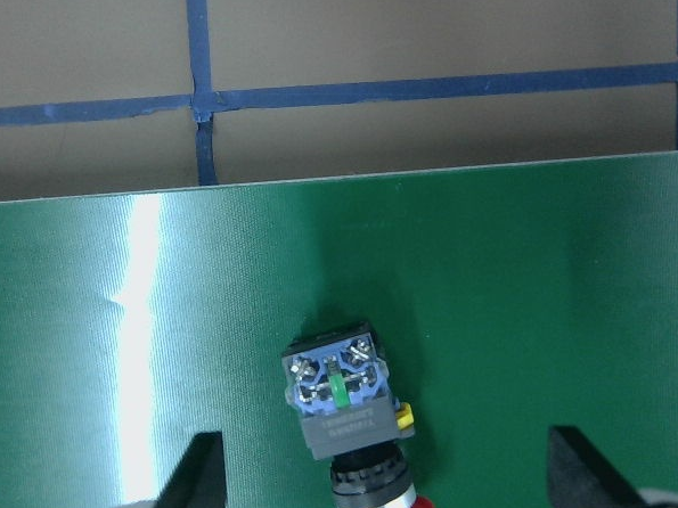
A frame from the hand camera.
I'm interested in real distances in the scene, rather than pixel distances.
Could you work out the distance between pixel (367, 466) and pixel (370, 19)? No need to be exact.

21 cm

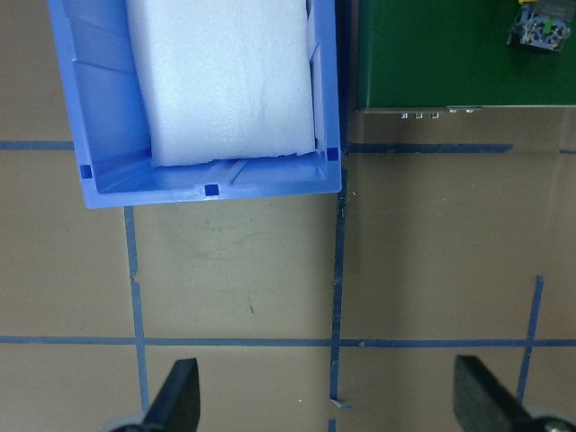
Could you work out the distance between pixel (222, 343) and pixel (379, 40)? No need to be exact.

38 cm

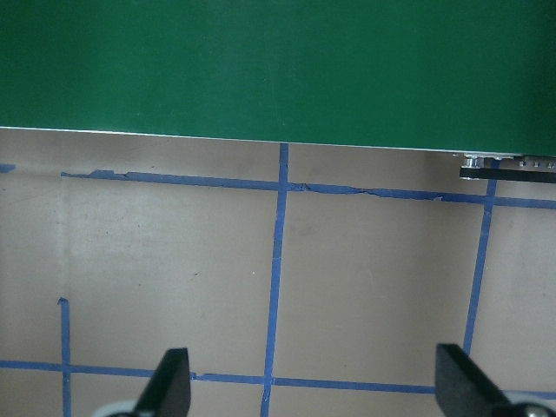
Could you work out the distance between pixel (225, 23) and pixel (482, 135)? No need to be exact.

26 cm

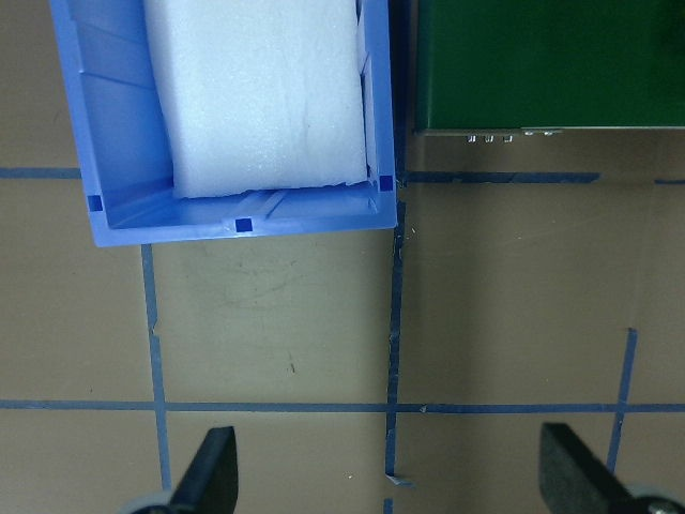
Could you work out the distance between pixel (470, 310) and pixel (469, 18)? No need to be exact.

26 cm

